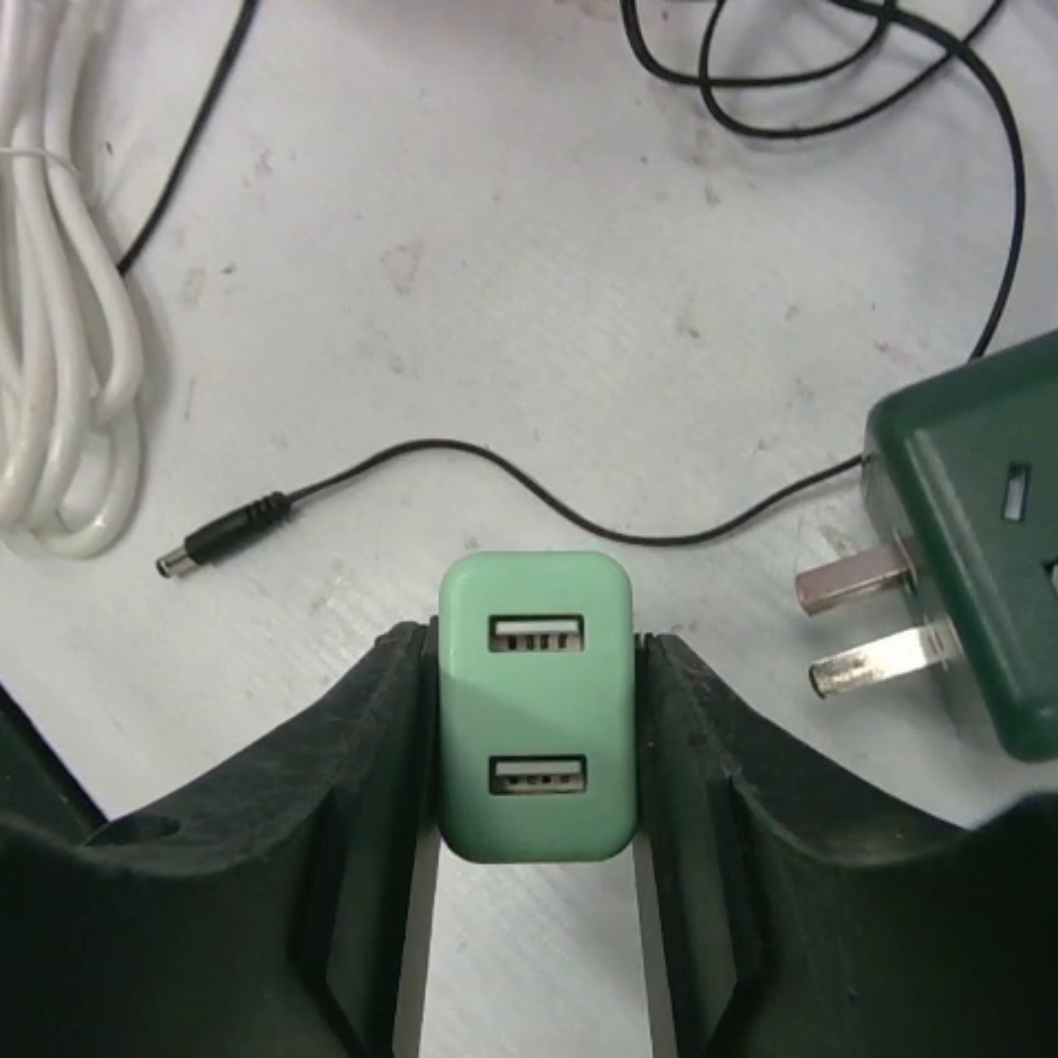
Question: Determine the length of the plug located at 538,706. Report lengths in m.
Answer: 0.039 m

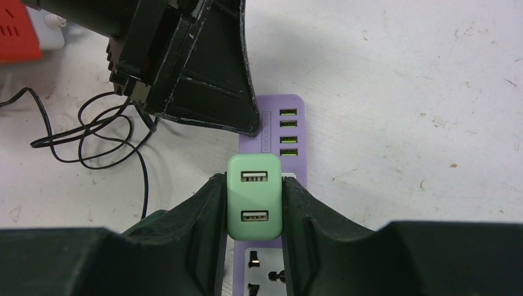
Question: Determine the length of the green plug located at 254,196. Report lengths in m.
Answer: 0.039 m

